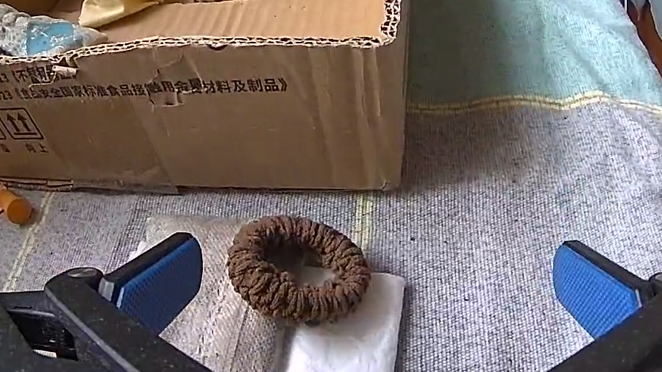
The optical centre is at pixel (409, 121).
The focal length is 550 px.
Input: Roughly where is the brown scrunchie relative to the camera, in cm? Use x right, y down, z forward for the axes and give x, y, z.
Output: (-3.5, 5.5, 16.6)
